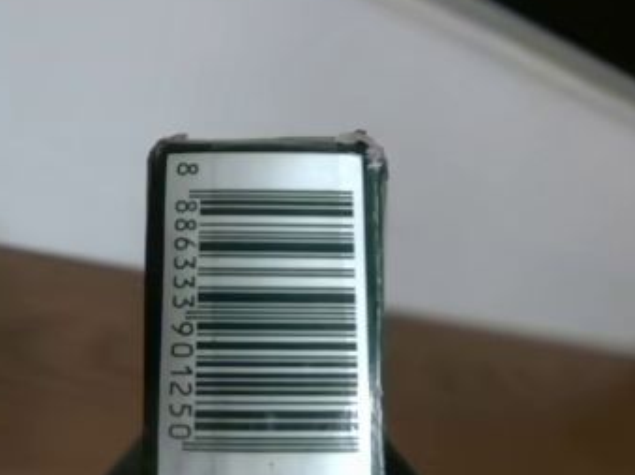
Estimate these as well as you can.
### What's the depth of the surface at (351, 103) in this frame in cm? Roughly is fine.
52 centimetres

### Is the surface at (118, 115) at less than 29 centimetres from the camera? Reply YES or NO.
NO

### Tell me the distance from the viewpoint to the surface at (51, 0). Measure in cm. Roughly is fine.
38 centimetres

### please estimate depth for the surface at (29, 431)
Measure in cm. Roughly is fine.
46 centimetres

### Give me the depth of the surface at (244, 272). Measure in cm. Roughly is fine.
6 centimetres

